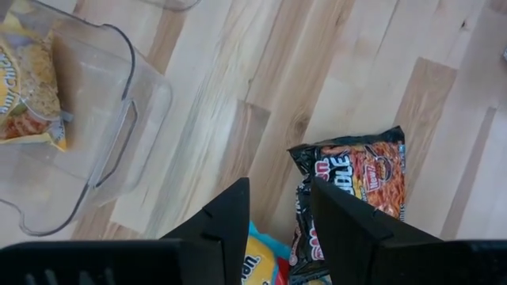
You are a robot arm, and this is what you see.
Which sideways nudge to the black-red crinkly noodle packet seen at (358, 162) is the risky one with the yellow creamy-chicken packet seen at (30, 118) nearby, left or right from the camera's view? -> left
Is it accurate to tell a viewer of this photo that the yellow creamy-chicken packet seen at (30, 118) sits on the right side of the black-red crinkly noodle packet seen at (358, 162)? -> no
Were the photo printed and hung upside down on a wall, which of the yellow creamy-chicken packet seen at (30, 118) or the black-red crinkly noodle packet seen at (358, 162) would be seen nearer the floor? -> the yellow creamy-chicken packet
